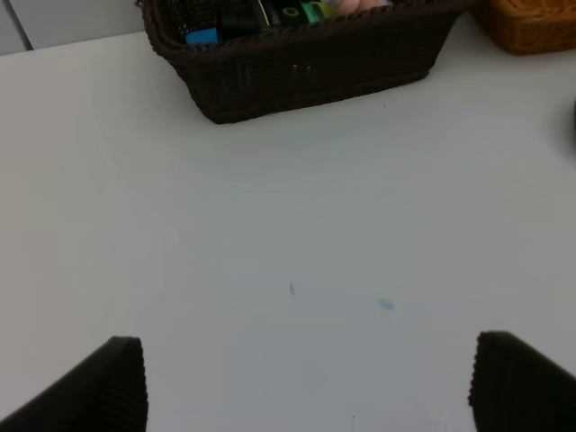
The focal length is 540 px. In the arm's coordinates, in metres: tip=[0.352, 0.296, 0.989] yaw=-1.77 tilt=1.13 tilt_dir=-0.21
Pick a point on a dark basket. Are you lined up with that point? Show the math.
Dark basket: at (306, 73)
Where the gripper would land if lowered vertically: below the picture
Offset right in the picture ≈ 0.014 m
Offset up in the picture ≈ 0.359 m
Picture right, in the arm's axes = (cos(yaw), sin(yaw)) = (cos(-1.77), sin(-1.77)) = (-0.198, -0.980)
Picture up, in the arm's axes = (-sin(yaw), cos(yaw)) = (0.980, -0.198)
Move = offset right × picture right + offset up × picture up = 0.014 × (-0.198, -0.980) + 0.359 × (0.980, -0.198) = (0.349, -0.085) m
New position = tip + move = (0.352, 0.296) + (0.349, -0.085) = (0.701, 0.211) m
Distance to move = √(0.349² + (-0.085)²) = 0.359 m
Lined up (within 0.02 m)? 0.359 ≥ 0.02, so no
